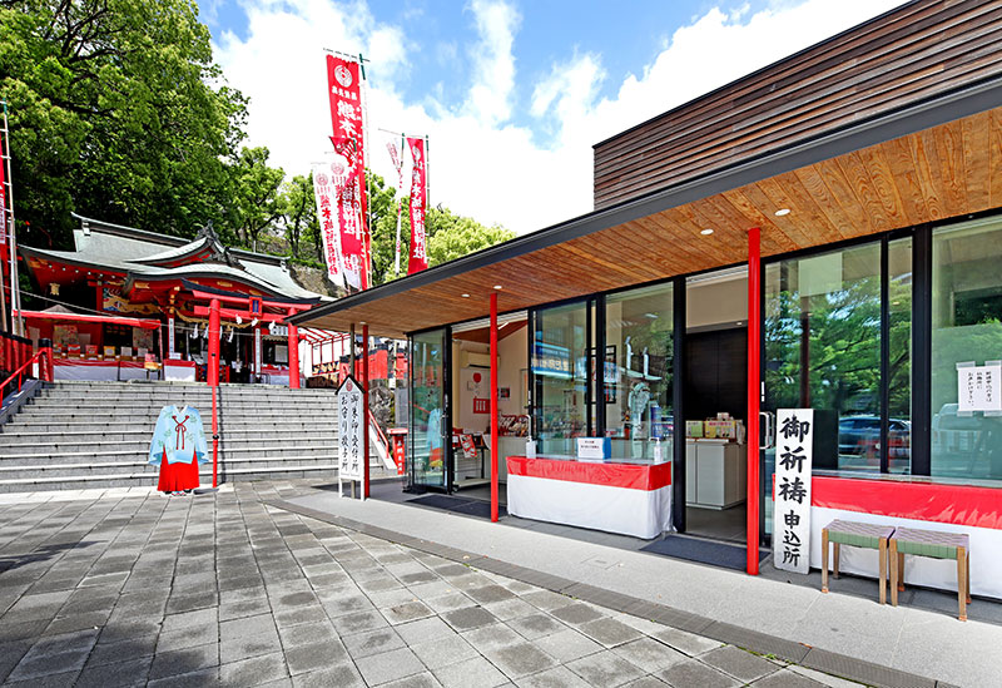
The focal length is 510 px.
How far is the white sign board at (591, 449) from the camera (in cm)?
557.2
